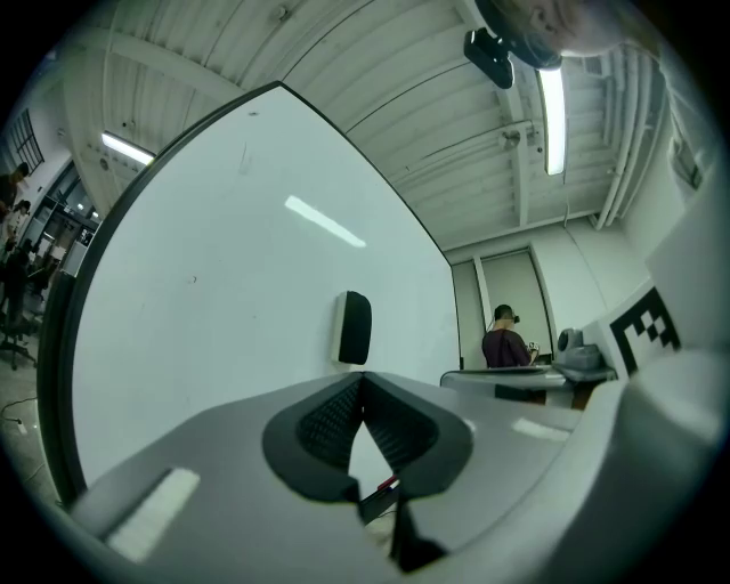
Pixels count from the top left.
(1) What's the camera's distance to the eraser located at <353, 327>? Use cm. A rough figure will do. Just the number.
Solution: 24
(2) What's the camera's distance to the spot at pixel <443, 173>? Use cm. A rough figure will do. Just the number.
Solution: 140
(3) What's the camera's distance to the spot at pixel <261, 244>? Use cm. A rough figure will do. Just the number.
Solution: 19
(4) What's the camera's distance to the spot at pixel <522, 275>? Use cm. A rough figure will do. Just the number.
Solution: 177
